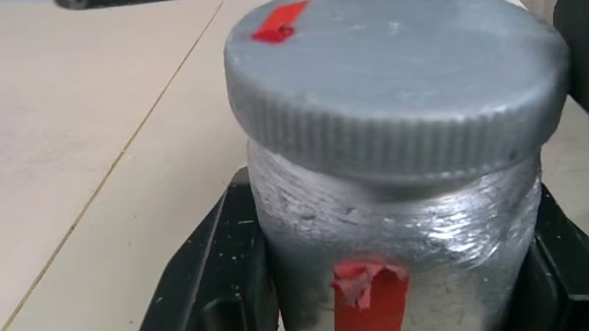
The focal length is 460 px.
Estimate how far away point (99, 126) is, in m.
0.343
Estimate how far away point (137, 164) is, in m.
0.300
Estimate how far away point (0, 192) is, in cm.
28.9
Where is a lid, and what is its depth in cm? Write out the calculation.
Position in the image: (342, 64)
Endpoints: (227, 81), (566, 81)
Span in pixels = 566 - 227 = 339 px
Physical span ≈ 4.2 cm
Distance = focal length · physical span / span in pixels = 460 · 4.2 / 339 = 5.7 cm
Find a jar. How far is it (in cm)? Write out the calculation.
Position in the image: (397, 302)
Endpoints: (255, 198), (539, 198)
Span in pixels = 539 - 255 = 284 px
Physical span ≈ 3.9 cm
Distance = focal length · physical span / span in pixels = 460 · 3.9 / 284 = 6.3 cm
